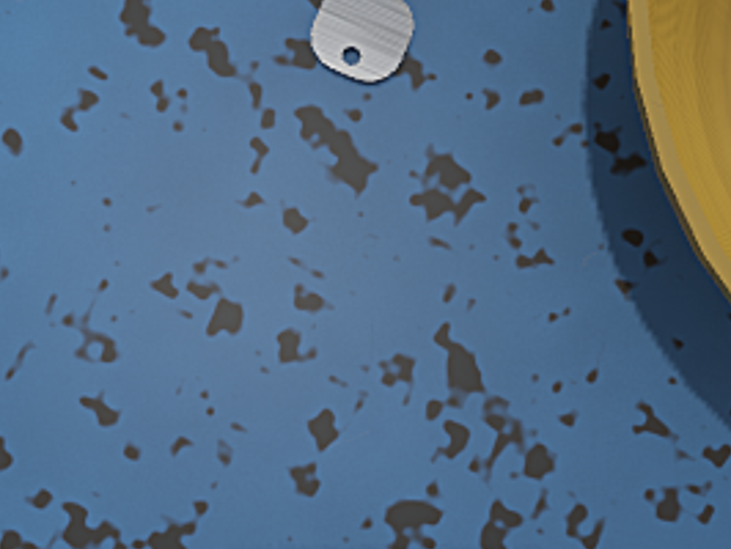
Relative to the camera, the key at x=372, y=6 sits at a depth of 24 centimeters.
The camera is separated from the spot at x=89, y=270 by 24 centimeters.
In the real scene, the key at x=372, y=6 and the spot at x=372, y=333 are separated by 7 centimeters, point to point.
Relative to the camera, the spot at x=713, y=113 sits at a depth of 23 centimeters.
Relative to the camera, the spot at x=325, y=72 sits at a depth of 24 centimeters.
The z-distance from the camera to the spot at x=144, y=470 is 23 centimeters.
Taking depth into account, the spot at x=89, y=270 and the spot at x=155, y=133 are 3 centimeters apart.
